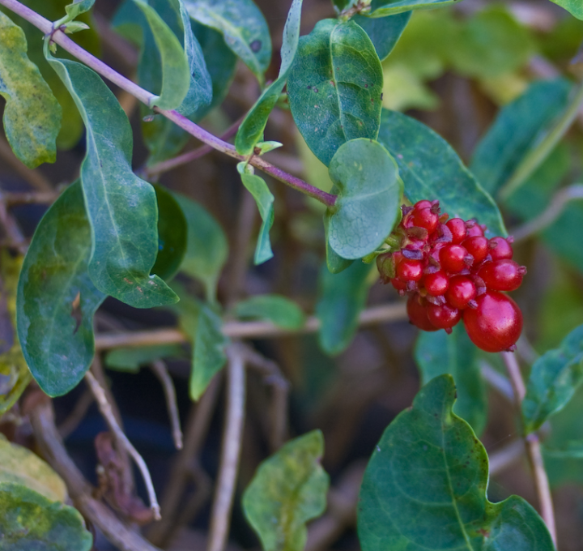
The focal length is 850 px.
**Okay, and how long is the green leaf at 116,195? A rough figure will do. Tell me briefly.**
Approximately 4 cm.

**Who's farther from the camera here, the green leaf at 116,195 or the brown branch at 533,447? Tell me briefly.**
The brown branch lies farther out.

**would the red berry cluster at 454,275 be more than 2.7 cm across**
Nope

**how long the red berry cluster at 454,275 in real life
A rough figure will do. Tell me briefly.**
Roughly 2 cm at its longest.

